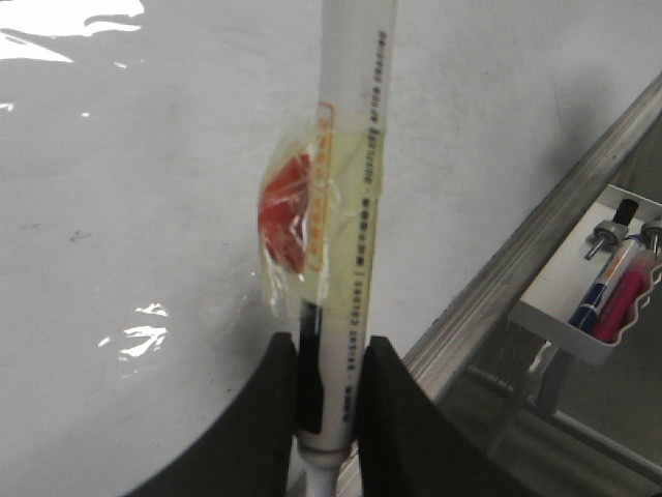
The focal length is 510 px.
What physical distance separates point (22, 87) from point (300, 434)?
12.6cm

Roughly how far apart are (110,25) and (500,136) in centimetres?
18.4

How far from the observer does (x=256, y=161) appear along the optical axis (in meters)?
0.185

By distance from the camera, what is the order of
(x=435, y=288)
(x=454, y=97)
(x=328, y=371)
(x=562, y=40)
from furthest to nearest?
(x=562, y=40) → (x=454, y=97) → (x=435, y=288) → (x=328, y=371)

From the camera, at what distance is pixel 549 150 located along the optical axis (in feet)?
0.916

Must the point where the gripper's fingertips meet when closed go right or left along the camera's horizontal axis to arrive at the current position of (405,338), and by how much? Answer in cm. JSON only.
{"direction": "right", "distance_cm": 2.9}

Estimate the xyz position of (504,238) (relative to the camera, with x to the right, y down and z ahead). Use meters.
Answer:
(0.082, 0.005, 0.241)

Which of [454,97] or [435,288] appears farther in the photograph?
[454,97]

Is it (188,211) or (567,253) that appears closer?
(188,211)

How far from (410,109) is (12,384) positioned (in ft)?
0.589

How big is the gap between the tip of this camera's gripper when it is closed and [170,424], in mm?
64

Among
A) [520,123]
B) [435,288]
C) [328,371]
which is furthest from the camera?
[520,123]

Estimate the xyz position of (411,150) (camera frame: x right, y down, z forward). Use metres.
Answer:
(0.035, -0.034, 0.226)

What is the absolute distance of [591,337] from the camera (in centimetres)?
38.2

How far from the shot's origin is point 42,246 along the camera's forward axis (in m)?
0.144

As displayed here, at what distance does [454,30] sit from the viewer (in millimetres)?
259

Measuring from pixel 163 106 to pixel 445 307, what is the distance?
0.133 meters

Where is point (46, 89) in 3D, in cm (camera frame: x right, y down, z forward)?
(-8.5, -4.1, 15.3)

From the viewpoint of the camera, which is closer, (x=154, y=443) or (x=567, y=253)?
(x=154, y=443)

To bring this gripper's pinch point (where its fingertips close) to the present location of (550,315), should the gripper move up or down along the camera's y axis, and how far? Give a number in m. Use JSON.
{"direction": "down", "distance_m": 0.038}

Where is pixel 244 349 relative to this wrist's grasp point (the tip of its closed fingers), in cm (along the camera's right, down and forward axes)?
(-2.8, 0.7, 5.2)

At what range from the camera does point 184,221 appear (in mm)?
167

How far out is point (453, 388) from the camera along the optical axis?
0.642 feet

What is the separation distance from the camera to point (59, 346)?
0.460 feet

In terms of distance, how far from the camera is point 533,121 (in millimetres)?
278

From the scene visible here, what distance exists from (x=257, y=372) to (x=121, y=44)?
126 millimetres

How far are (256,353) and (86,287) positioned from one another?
56mm
